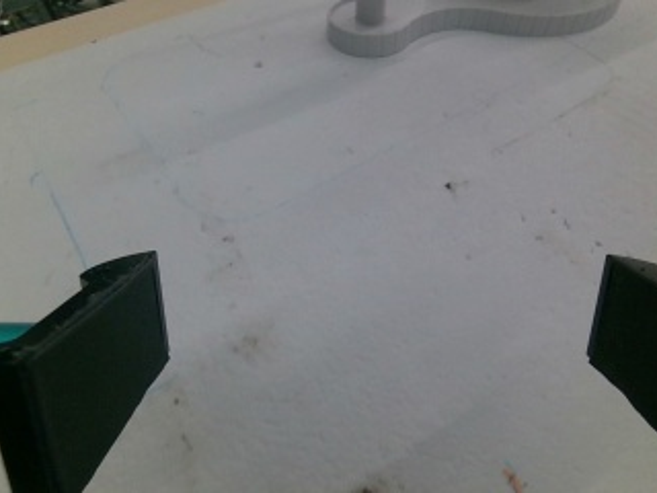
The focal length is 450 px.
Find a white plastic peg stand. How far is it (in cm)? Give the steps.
Pixel: (372, 25)
Endpoints: (329, 28), (588, 28)
Span in the image = 588 − 329 = 259 px
Physical span ≈ 18.6 cm
Depth = focal length × physical span / span in the image = 450 × 18.6 / 259 = 32.3 cm
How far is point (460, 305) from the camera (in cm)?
18.9
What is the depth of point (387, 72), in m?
0.289
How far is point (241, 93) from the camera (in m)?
0.277
